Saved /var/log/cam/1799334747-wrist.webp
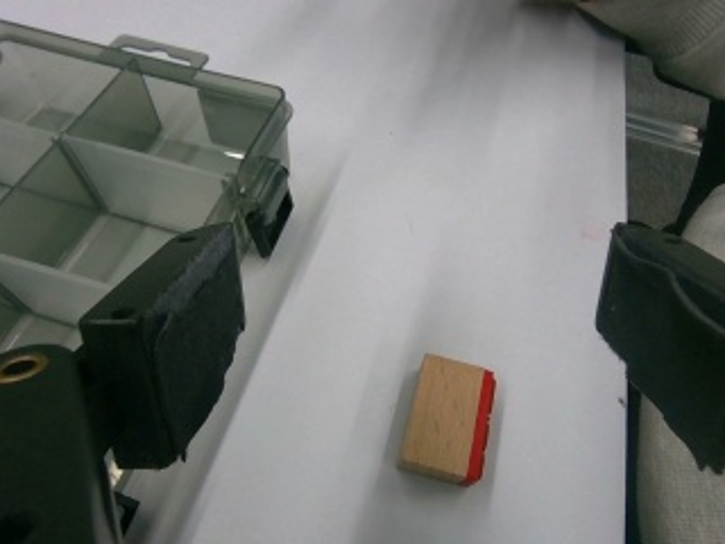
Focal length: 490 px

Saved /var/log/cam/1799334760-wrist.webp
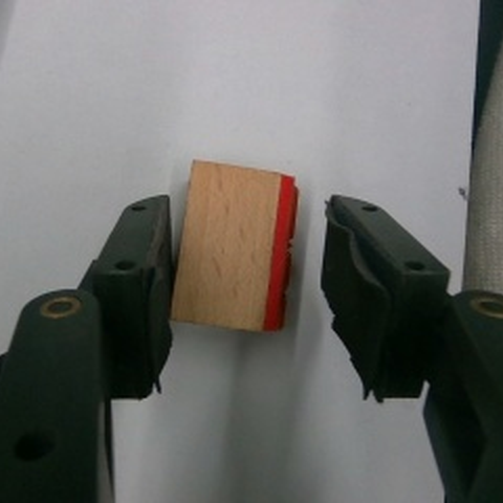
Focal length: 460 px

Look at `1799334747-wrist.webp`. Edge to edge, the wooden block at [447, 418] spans 25 millimetres.
